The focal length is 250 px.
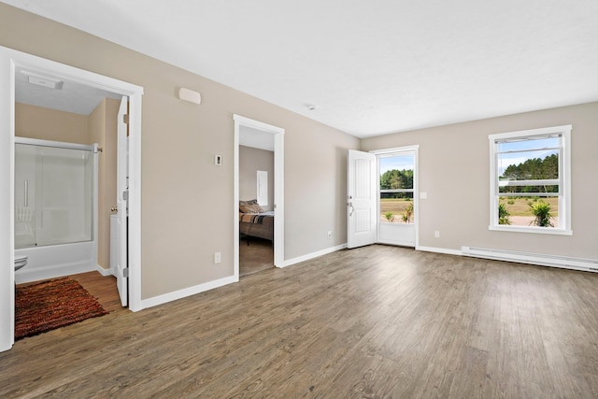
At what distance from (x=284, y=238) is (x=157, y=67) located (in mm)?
2768

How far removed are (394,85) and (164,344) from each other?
3683 mm

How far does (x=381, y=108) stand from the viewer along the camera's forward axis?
4.12 metres

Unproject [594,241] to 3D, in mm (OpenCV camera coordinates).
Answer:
(4433, 630, 3795)

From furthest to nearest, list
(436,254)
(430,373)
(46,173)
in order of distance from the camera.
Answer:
(436,254) → (46,173) → (430,373)

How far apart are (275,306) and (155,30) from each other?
2.79 m

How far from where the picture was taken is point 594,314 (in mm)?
2416

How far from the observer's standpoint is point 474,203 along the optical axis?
4742 millimetres

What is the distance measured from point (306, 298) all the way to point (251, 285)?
0.79 metres

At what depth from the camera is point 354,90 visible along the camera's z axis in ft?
11.3

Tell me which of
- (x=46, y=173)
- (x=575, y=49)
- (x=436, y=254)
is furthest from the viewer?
(x=436, y=254)

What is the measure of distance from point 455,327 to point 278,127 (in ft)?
10.9

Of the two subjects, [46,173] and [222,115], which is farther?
[46,173]

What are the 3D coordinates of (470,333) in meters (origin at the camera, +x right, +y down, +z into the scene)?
(1.42, 1.10, 2.09)

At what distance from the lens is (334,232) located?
207 inches

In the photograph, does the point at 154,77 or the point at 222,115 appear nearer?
the point at 154,77

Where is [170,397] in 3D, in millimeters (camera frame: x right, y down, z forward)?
(-714, 1101, 1407)

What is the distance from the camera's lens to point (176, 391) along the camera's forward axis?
4.75 ft

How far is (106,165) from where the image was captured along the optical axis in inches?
144

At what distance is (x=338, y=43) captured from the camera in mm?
2404

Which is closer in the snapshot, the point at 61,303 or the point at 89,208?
the point at 61,303

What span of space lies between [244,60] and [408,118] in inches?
126

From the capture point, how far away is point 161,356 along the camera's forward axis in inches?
70.0
